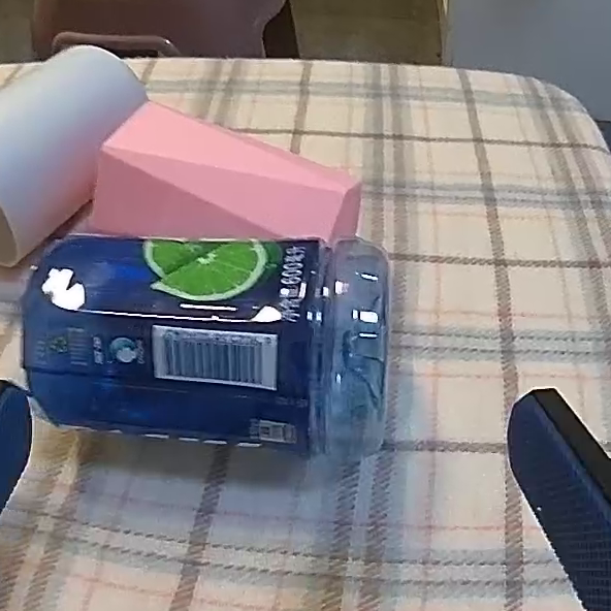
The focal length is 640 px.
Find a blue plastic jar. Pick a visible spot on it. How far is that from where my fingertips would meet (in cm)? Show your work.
Where the fingertips would meet: at (277, 387), depth ≈ 12.9 cm
Blue plastic jar: at (200, 341), depth ≈ 16.9 cm
Forward = object depth - fingertip depth = 16.9 - 12.9 = 4.0 cm
Right of the fingertips ≈ -2.1 cm
Down from the fingertips ≈ -0.2 cm
Straight-line distance = sqrt(forward^2 + right^2 + down^2) = sqrt(4.0^2 + (-2.1)^2 + (-0.2)^2) = 4.5 cm
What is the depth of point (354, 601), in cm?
16.4
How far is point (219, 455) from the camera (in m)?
0.206
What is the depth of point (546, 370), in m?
0.222
